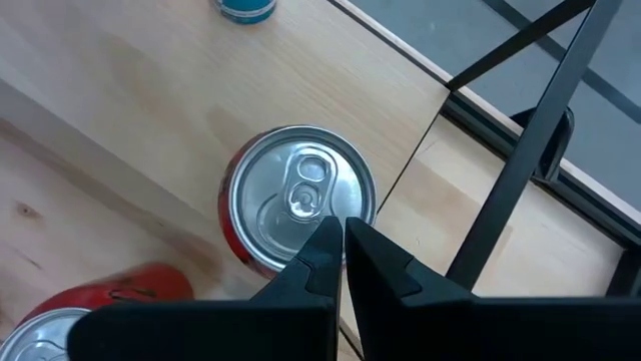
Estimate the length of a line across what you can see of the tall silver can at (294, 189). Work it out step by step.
True size ≈ 5.7 cm
Edge pixels: (222, 228), (361, 155)
Apparent size = √((361 − 222)² + (228 − 155)²) = 157 px
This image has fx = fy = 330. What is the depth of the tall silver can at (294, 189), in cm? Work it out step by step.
Distance from the camera = focal length × true size / apparent size = 330 × 5.7 / 157 = 12.0 cm
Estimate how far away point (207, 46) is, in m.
0.245
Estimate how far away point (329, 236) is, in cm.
8.8
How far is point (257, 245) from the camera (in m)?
0.113
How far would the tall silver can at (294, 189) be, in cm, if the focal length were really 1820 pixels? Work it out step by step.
Distance from the camera = focal length × true size / apparent size = 1820 × 5.7 / 157 = 66.1 cm
